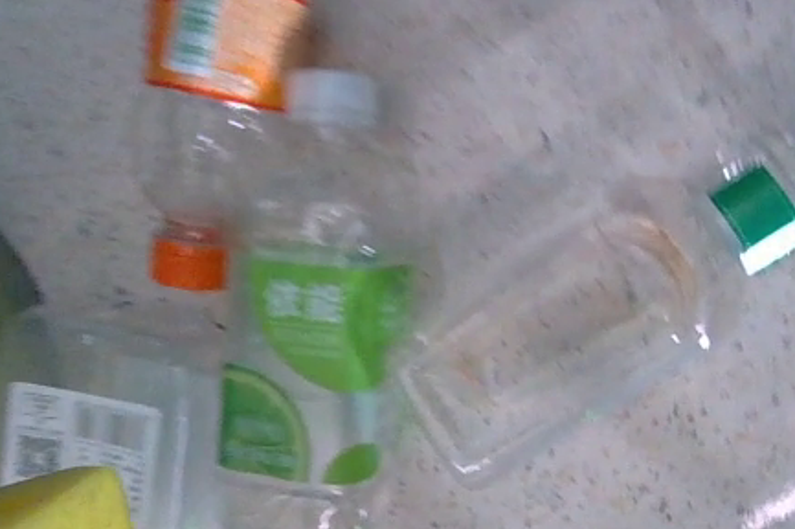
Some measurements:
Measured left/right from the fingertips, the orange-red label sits 81mm to the left.
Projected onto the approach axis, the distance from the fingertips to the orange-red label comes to 172mm.
